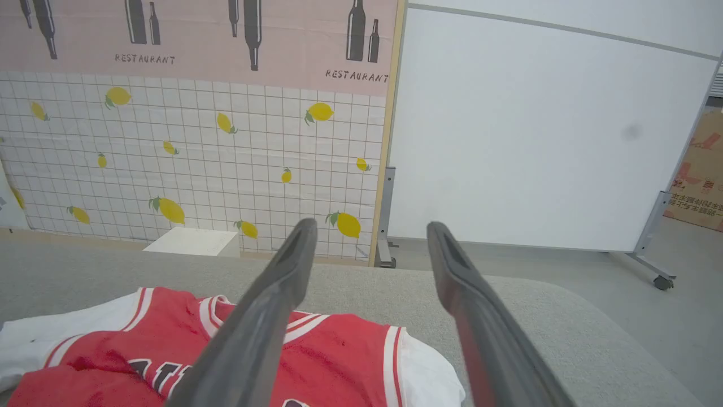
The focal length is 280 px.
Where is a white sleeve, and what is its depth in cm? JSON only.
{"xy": [430, 383], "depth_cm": 22.9}
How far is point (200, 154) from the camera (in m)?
0.852
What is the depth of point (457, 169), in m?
1.058
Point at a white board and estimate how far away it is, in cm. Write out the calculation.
Location: (545, 113)
Edges: (537, 245), (563, 30)
Size in pixels = sqrt((563 - 537)^2 + (245 - 30)^2) = 217 px
Real size ≈ 80.6 cm
Distance = focal length * real size / size in pixels = 280 * 80.6 / 217 = 104.0 cm
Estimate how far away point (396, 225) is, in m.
1.144
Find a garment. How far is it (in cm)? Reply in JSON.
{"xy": [104, 355], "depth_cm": 20.5}
